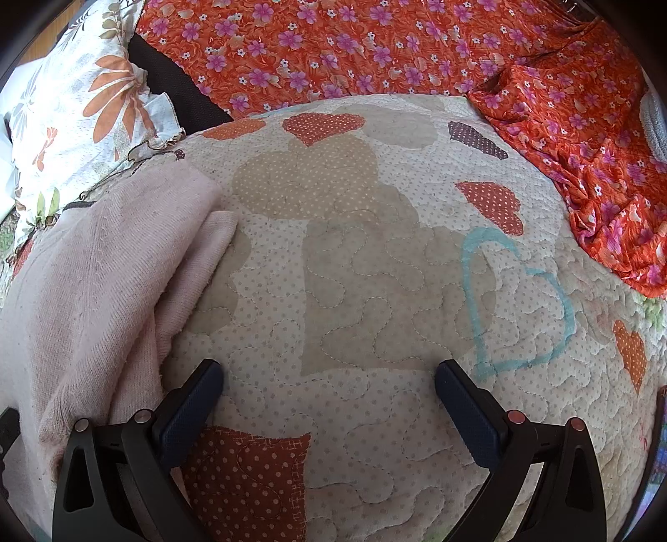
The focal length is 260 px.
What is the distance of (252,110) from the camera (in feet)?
1.05

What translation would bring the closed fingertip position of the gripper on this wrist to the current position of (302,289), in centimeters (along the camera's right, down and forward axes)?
(-1.5, -3.5, 0.1)

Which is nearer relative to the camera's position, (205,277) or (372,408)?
(372,408)

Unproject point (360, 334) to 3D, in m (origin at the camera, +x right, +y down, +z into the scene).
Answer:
(0.014, 0.022, 0.116)

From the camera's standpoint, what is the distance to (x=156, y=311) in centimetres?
10.5

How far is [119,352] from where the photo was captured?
0.236ft

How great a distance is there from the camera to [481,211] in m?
0.16

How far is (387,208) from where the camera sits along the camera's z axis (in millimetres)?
156

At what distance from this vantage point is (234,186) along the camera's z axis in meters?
0.18

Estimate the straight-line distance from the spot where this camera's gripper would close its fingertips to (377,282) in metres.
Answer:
0.05

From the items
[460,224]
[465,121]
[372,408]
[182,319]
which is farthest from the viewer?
[465,121]

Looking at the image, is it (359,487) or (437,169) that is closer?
(359,487)

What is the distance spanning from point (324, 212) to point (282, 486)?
149 millimetres

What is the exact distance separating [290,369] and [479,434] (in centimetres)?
8.1

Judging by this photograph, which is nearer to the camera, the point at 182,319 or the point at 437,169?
the point at 182,319

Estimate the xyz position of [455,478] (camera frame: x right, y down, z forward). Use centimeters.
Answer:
(5.2, 7.9, 7.4)

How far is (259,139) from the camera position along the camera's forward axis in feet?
0.72

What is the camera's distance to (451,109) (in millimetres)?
294

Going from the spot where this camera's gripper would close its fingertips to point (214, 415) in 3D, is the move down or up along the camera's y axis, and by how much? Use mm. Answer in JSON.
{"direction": "down", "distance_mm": 21}

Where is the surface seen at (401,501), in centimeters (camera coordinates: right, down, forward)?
(2.8, 8.4, 7.1)

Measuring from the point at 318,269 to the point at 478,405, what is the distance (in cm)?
10.0

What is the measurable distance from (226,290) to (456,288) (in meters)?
0.12

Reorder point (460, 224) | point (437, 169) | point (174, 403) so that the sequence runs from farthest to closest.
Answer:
point (437, 169) > point (460, 224) > point (174, 403)

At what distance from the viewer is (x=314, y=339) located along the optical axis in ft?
0.38

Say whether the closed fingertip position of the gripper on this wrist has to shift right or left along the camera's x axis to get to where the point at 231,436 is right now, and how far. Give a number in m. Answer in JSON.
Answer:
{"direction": "left", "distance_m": 0.043}
